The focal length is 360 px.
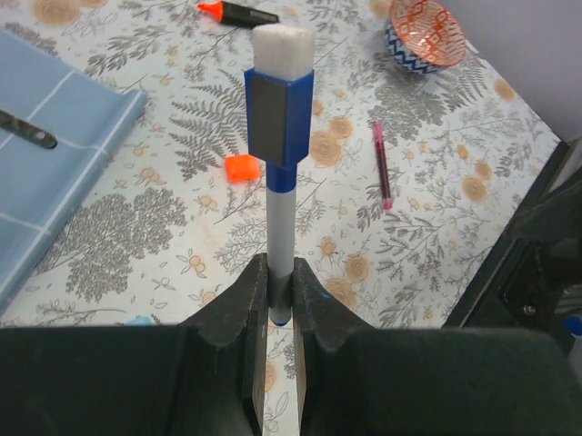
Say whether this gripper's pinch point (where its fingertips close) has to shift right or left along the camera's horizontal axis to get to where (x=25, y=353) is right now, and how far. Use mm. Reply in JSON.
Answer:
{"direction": "left", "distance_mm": 22}

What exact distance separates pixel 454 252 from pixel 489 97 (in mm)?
285

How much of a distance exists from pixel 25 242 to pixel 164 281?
0.354 ft

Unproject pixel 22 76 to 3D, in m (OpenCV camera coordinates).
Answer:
(-0.242, -0.134, 0.326)

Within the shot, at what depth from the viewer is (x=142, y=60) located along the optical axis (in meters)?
0.374

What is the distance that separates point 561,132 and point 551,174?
0.126 m

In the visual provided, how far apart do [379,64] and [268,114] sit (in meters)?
0.468

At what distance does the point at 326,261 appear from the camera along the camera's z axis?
37.0 cm

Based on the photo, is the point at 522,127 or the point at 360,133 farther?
the point at 522,127

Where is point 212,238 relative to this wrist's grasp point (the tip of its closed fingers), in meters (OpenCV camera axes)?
(-0.066, -0.002, 0.189)

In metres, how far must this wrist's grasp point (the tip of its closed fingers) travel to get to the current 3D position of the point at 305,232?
0.223

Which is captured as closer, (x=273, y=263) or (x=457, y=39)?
(x=273, y=263)

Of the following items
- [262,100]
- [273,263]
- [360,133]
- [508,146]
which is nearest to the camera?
[262,100]

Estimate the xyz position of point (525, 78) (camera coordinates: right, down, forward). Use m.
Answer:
(0.409, -0.242, 0.597)

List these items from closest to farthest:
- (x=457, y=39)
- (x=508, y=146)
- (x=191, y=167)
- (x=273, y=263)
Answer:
(x=273, y=263)
(x=191, y=167)
(x=457, y=39)
(x=508, y=146)

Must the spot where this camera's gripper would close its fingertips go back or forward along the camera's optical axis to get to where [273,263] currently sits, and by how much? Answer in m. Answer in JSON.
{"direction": "back", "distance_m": 0.023}

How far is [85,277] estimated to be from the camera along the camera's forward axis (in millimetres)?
293

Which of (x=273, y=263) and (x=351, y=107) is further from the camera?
(x=351, y=107)

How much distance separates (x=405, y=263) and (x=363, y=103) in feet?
0.691

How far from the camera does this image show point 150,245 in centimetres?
31.8

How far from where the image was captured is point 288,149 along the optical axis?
0.090 metres

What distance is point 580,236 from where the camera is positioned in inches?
9.21

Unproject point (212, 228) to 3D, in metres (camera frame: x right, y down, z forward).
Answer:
(-0.068, 0.007, 0.341)

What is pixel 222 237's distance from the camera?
341 mm

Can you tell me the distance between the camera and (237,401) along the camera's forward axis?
0.061m

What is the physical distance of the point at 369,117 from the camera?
452 millimetres

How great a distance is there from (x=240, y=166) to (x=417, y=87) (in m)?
0.305
